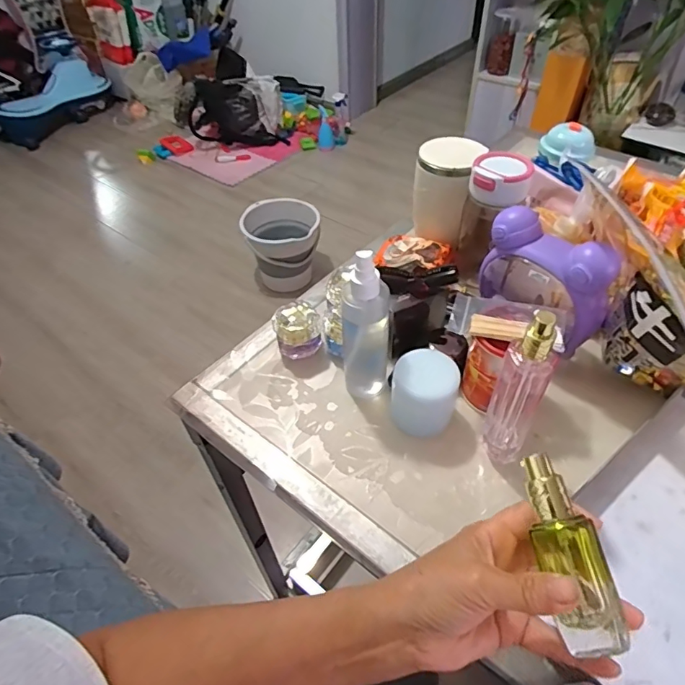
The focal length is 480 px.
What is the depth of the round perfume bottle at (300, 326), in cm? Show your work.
Edge pixels: (296, 300), (296, 360)
Physical size ≈ 7.0 cm
Size in the image = 360 − 300 = 60 px
Depth = focal length × physical size / size in the image = 480 × 7.0 / 60 = 56.0 cm
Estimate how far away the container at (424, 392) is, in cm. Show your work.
Edge pixels: (426, 348), (426, 437)
Physical size ≈ 8.8 cm
Size in the image = 437 − 348 = 89 px
Depth = focal length × physical size / size in the image = 480 × 8.8 / 89 = 47.5 cm
